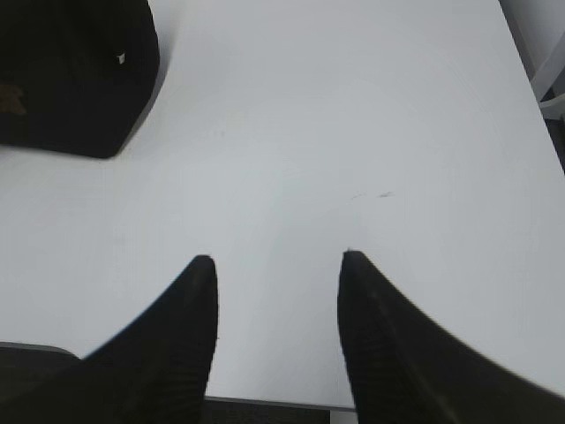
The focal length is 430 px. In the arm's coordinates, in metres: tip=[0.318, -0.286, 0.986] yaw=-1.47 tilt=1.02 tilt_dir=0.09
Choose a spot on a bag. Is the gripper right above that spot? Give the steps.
Bag: at (74, 74)
Where the gripper would land: (270, 406)
Offset right in the picture ~ -0.148 m
Offset up in the picture ~ 0.215 m
Picture right, in the arm's axes = (cos(yaw), sin(yaw)) = (cos(-1.47), sin(-1.47)) = (0.101, -0.995)
Picture up, in the arm's axes = (-sin(yaw), cos(yaw)) = (0.995, 0.101)
Move = offset right * picture right + offset up * picture up = -0.148 * (0.101, -0.995) + 0.215 * (0.995, 0.101) = (0.199, 0.169) m
Goal = tip + move = (0.318, -0.286) + (0.199, 0.169) = (0.517, -0.117) m
Length of the move = sqrt(0.199**2 + 0.169**2) = 0.261 m
Lined up (within 0.02 m)? 0.261 >= 0.02, so no
